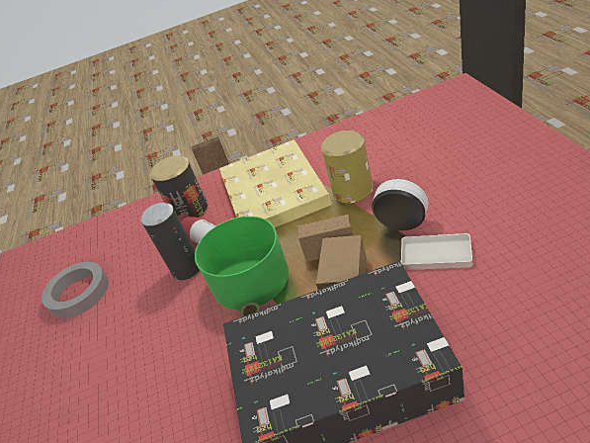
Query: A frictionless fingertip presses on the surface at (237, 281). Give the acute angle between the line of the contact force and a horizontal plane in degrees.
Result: 0
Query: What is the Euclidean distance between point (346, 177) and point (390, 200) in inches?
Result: 4
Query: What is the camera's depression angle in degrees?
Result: 39
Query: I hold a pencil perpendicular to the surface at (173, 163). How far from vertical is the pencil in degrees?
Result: 0
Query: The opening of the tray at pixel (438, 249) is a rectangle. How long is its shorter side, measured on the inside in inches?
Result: 2
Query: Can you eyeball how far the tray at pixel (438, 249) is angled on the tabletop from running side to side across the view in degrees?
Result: 10
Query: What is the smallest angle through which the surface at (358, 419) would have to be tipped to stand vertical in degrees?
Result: 0
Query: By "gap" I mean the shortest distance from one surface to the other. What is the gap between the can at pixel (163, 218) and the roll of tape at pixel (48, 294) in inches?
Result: 5
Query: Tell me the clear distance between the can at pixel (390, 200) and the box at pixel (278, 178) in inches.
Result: 4
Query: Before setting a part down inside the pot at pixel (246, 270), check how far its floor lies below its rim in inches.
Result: 3
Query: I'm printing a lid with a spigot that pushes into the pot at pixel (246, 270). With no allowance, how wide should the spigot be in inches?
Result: 5
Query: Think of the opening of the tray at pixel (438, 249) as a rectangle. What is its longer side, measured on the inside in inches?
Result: 4
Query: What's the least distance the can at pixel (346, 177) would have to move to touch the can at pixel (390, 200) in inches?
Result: 2
